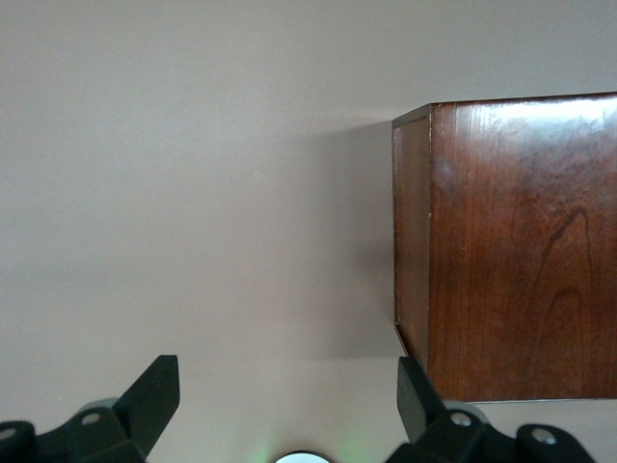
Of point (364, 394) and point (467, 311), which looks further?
point (364, 394)

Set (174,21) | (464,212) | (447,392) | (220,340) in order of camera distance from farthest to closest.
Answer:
(220,340)
(174,21)
(447,392)
(464,212)

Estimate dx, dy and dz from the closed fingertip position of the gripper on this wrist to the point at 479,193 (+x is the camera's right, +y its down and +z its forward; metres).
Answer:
(0.185, -0.106, 0.223)

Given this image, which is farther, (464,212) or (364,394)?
(364,394)

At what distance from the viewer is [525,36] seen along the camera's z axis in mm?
545

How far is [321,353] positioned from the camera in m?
0.662

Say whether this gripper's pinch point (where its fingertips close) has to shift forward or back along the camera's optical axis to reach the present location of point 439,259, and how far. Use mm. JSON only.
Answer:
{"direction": "forward", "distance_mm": 239}

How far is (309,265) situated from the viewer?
2.062 ft

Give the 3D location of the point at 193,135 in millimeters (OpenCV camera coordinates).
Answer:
(-187, -159, 590)

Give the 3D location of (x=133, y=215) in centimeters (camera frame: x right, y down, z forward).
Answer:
(-29.6, -3.4, 61.9)

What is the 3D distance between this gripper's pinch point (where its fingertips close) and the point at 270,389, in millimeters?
564

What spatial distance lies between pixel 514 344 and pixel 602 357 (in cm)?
10.1

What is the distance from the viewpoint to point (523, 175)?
0.381 metres

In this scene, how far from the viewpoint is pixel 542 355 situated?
1.387 feet

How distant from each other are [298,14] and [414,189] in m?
0.318

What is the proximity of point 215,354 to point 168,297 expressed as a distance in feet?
0.434

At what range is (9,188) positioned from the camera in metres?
0.615

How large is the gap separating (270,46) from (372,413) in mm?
648

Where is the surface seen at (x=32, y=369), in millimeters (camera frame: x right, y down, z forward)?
(-516, 248, 684)

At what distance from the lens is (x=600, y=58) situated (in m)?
0.548

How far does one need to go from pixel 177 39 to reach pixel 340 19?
0.246 meters

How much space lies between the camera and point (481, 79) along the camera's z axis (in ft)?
1.832

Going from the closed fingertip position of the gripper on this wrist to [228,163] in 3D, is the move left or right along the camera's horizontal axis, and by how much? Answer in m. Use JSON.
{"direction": "left", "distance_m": 0.123}

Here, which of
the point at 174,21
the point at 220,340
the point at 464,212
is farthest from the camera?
the point at 220,340

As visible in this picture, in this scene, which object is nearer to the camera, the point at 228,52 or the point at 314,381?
the point at 228,52

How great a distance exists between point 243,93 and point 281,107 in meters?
0.063

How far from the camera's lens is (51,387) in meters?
0.691
